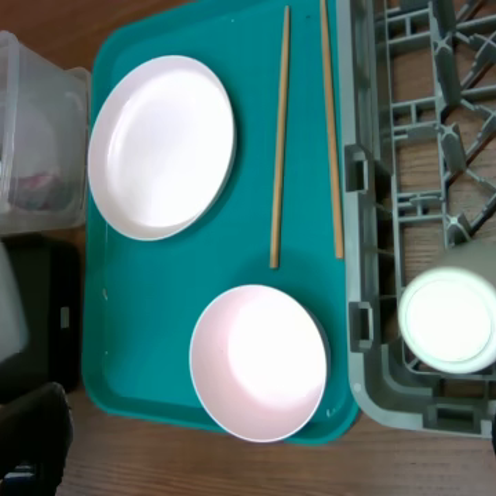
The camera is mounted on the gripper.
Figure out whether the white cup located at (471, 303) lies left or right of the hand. right
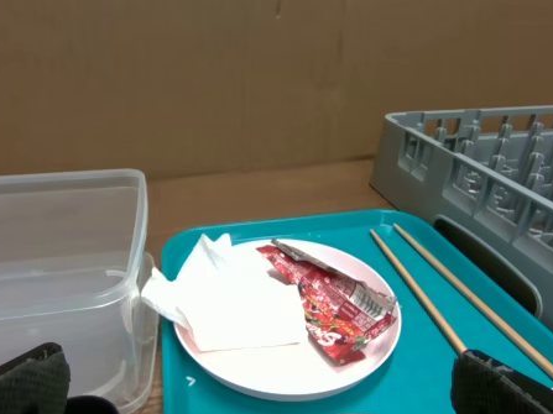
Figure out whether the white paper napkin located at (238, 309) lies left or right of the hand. left
